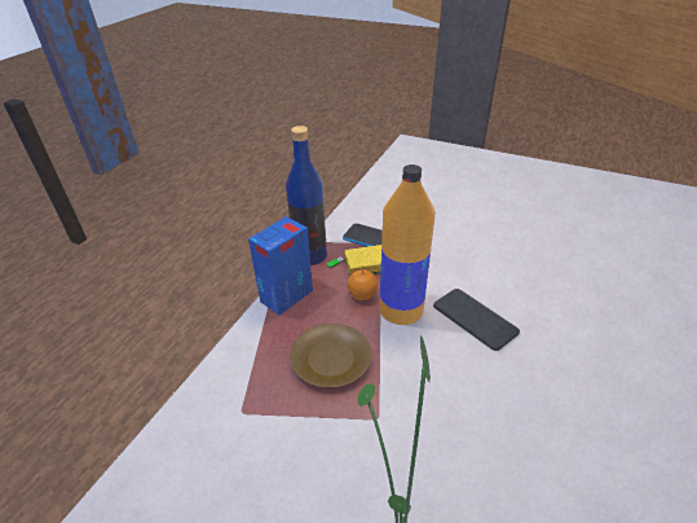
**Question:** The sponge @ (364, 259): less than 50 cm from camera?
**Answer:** Nope.

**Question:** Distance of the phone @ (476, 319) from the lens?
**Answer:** I'd say 93 cm.

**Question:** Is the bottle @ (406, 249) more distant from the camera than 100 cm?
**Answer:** Nope.

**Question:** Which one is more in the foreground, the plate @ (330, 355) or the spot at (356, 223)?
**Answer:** Going with the plate @ (330, 355).

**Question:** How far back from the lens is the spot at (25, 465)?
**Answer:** 138 cm.

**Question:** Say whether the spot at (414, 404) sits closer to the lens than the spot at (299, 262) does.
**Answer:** Yep.

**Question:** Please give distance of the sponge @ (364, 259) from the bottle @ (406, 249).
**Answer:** Just about 24 cm.

